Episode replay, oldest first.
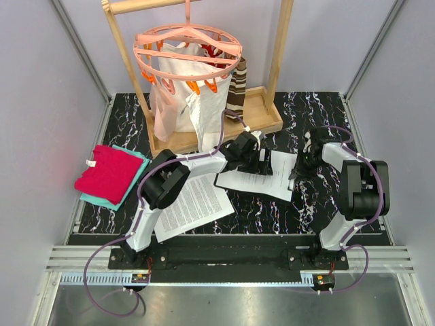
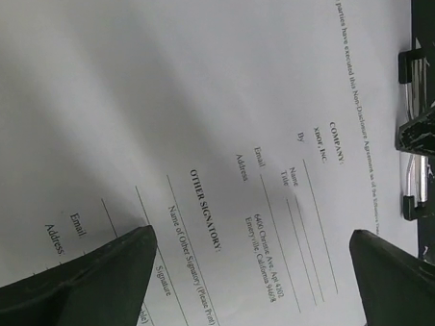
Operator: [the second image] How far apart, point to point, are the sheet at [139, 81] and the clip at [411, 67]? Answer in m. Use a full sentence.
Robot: The real-world distance between the sheet at [139, 81] and the clip at [411, 67] is approximately 0.15 metres.
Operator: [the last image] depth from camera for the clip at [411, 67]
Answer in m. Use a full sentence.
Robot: The clip at [411, 67] sits 0.20 metres from the camera.
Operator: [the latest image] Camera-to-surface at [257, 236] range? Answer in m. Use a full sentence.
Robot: The camera is separated from the surface at [257, 236] by 0.17 metres.
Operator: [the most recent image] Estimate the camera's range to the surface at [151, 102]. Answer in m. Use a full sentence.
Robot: The surface at [151, 102] lies at roughly 0.15 metres from the camera.
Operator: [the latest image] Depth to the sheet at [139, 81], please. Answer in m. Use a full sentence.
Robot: Seen from the camera, the sheet at [139, 81] lies at a depth of 0.15 metres.
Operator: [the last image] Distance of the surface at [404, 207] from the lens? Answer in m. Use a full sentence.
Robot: The camera is separated from the surface at [404, 207] by 0.21 metres.
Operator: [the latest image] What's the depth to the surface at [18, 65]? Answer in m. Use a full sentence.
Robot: The camera depth at the surface at [18, 65] is 0.13 metres.
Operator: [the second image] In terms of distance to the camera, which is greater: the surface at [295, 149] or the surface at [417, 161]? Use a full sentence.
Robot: Seen from the camera, of the surface at [295, 149] and the surface at [417, 161] the further one is the surface at [417, 161].
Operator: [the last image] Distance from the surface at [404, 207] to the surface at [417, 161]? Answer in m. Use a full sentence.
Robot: The real-world distance between the surface at [417, 161] and the surface at [404, 207] is approximately 0.03 metres.
